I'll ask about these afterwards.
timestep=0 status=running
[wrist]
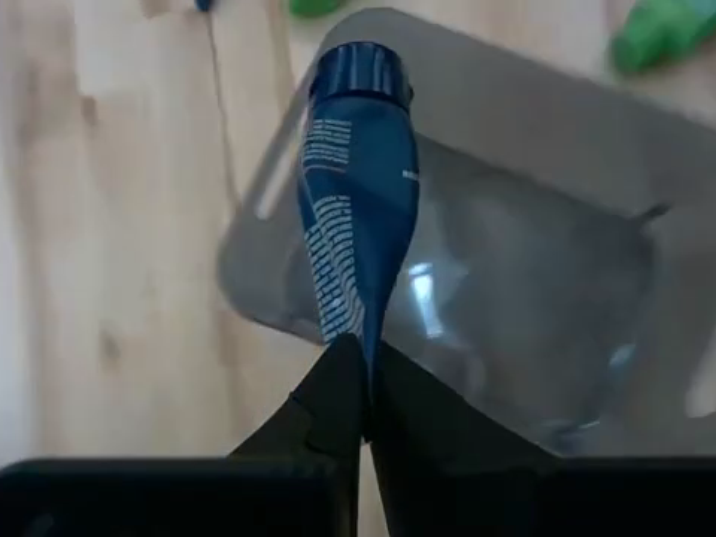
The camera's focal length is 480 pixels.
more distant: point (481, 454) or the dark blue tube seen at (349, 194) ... the dark blue tube seen at (349, 194)
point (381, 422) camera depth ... 9 centimetres
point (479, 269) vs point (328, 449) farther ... point (479, 269)
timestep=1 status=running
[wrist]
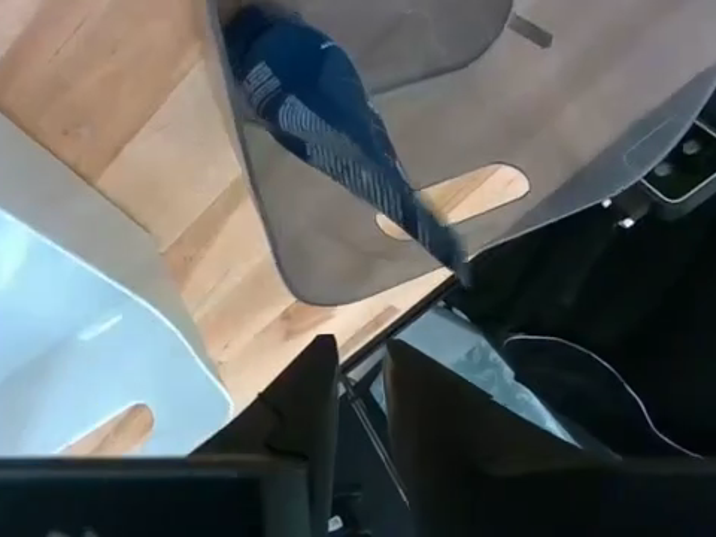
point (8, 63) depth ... 13 centimetres
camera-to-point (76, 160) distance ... 16 centimetres
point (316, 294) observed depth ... 14 centimetres
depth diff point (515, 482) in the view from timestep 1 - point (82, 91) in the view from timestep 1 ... -9 centimetres
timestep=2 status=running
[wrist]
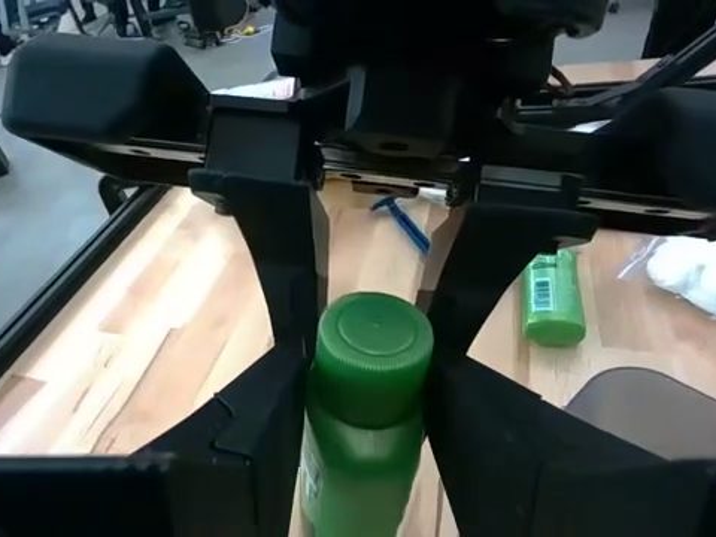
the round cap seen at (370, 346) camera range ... 9 centimetres
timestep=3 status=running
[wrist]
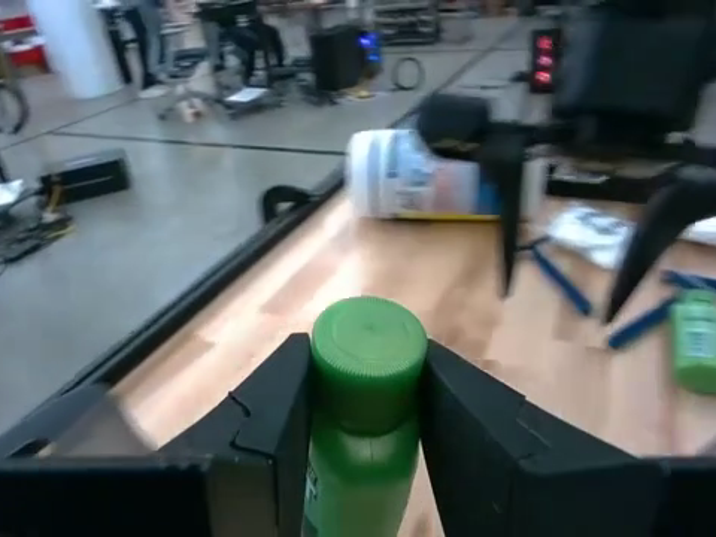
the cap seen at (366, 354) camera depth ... 9 centimetres
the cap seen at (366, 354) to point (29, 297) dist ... 250 centimetres
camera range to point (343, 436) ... 10 centimetres
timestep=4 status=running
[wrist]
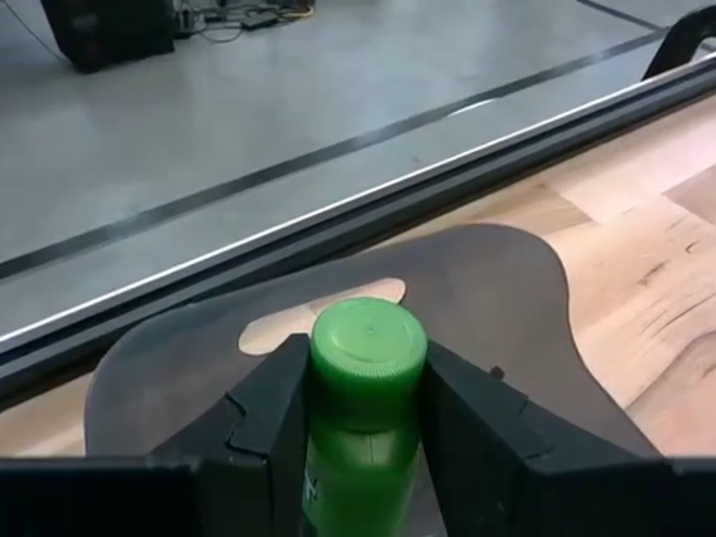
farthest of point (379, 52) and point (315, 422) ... point (379, 52)
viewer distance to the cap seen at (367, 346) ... 9 centimetres
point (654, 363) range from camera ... 22 centimetres
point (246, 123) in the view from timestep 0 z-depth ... 28 centimetres
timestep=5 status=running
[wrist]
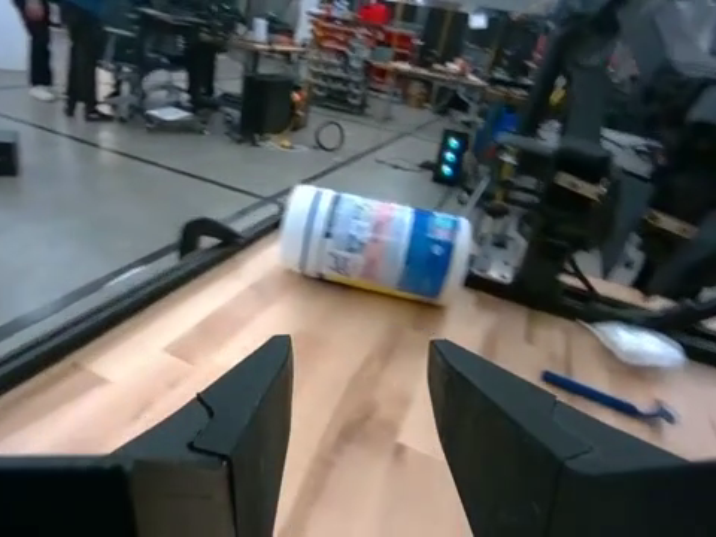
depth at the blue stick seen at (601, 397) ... 49 centimetres
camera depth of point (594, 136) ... 60 centimetres
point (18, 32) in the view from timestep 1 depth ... 12 centimetres
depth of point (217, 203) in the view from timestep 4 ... 155 centimetres
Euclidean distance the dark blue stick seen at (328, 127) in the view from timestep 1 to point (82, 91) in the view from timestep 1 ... 9 centimetres
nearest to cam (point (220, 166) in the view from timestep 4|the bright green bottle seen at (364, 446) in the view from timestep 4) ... the bright green bottle seen at (364, 446) in the view from timestep 4
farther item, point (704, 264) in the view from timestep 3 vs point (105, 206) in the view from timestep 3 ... point (105, 206) in the view from timestep 3
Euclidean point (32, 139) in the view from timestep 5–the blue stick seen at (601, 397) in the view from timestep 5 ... 393 centimetres
